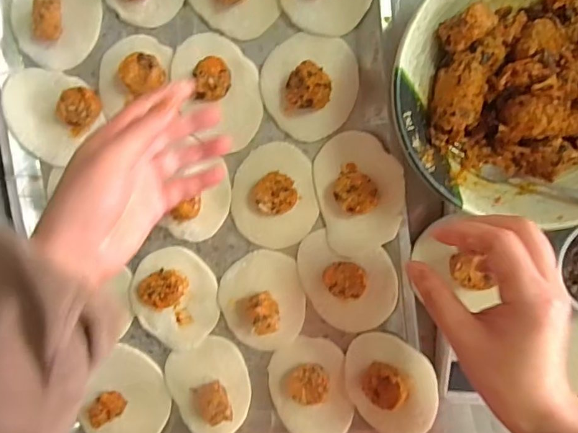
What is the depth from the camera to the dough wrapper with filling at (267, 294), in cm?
46.3
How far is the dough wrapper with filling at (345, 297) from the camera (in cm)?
45.5
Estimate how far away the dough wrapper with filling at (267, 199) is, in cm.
45.4
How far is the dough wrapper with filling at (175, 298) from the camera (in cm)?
47.5
